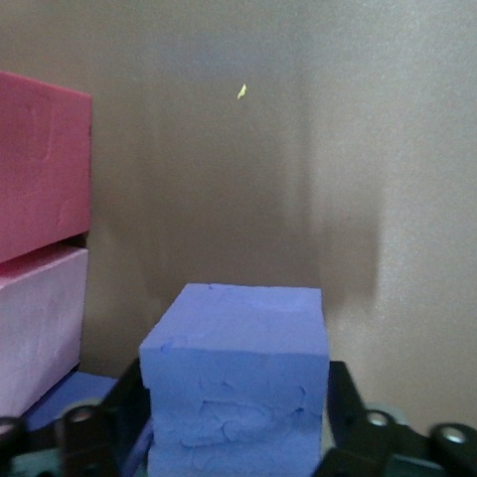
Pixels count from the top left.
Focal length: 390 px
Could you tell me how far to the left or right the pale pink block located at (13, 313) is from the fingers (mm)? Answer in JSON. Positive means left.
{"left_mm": 79}
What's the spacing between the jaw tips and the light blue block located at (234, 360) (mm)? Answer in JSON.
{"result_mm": 50}
